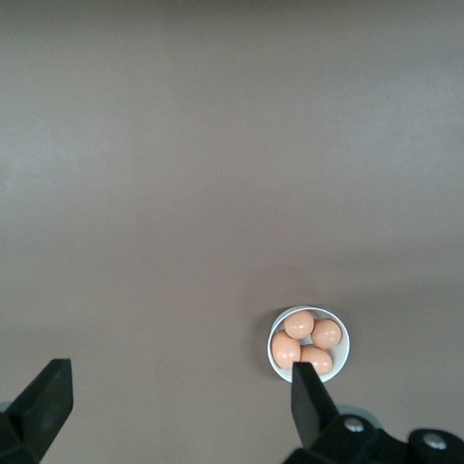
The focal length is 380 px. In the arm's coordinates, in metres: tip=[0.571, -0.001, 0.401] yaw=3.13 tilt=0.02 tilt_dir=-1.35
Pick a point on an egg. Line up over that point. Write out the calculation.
Egg: at (286, 348)
Going straight down, the gripper lands at: (201, 246)
Gap right in the picture ≈ 0.122 m
Gap up in the picture ≈ -0.145 m
Picture right, in the arm's axes = (cos(yaw), sin(yaw)) = (cos(3.13), sin(3.13)) = (-1.000, 0.012)
Picture up, in the arm's axes = (-sin(yaw), cos(yaw)) = (-0.012, -1.000)
Move = gap right × picture right + gap up × picture up = 0.122 × (-1.000, 0.012) + (-0.145) × (-0.012, -1.000) = (-0.120, 0.146) m
Goal = tip + move = (0.571, -0.001) + (-0.120, 0.146) = (0.451, 0.145) m
Distance to move = √((-0.120)² + 0.146²) = 0.189 m
Lined up already (within 0.02 m)? 0.189 ≥ 0.02, so no
